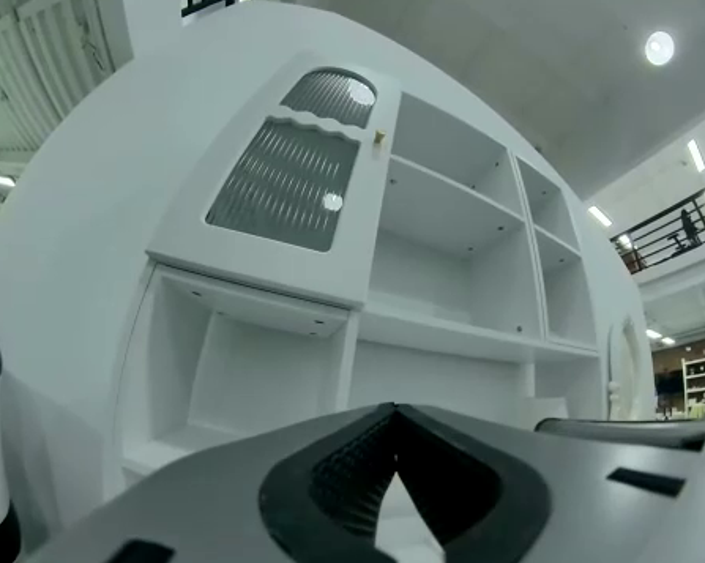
Query: which is nearer, the cabinet door at (294, 171) or the point at (470, 117)
Result: the cabinet door at (294, 171)
Query: Depth check: which is nearer the camera, the point at (461, 166) or the point at (499, 320)?
Result: the point at (499, 320)
Query: Does the point at (289, 156) lie beyond 270 mm of the camera?
Result: yes
Query: Looking at this photo, is the point at (576, 163) or the point at (303, 333) farther from where the picture was taken?
Result: the point at (576, 163)
Query: Quick one: depth of the point at (376, 197)?
Result: 374 mm
Query: How far is it from the cabinet door at (294, 171) over to the point at (499, 320)?
Result: 552 mm
Query: Any idea how far the point at (461, 166) is from the point at (576, 163)?
Result: 4277 mm
